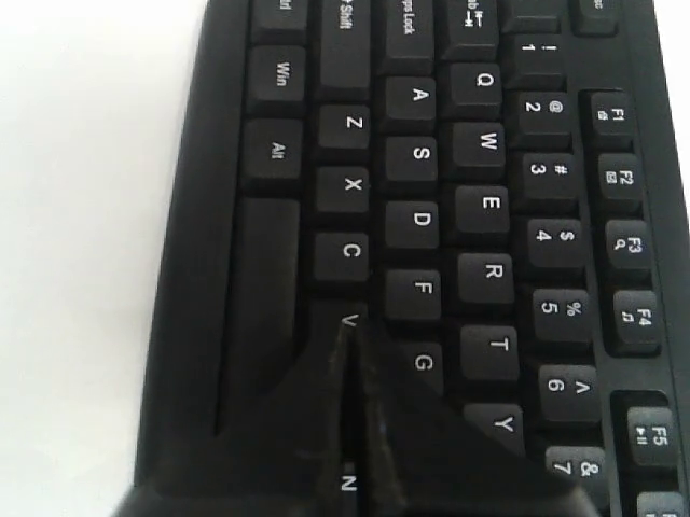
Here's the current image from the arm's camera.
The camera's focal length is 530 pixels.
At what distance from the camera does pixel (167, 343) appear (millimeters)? around 137 millimeters
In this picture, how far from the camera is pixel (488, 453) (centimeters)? around 6 centimeters
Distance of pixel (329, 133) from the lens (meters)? around 0.15 meters
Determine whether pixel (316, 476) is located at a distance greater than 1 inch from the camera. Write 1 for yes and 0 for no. 1
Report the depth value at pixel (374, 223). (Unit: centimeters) around 14 centimeters
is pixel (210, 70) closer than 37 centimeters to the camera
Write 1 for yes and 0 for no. 1
